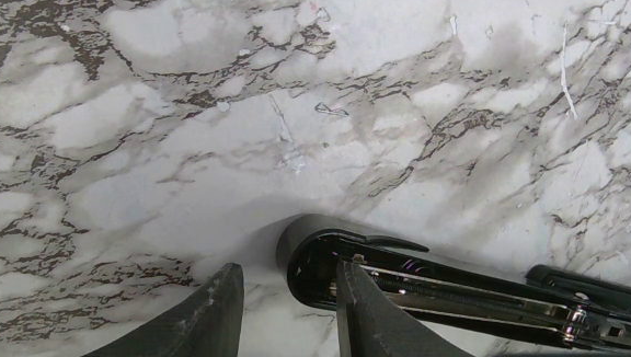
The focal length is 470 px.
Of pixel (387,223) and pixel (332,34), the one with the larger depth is pixel (387,223).
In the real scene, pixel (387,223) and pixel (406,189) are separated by 15 mm, point to point.
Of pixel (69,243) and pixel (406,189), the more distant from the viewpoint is pixel (406,189).
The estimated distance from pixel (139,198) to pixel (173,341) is 75 mm.
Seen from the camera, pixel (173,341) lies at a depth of 82 mm.
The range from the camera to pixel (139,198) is 148 mm.
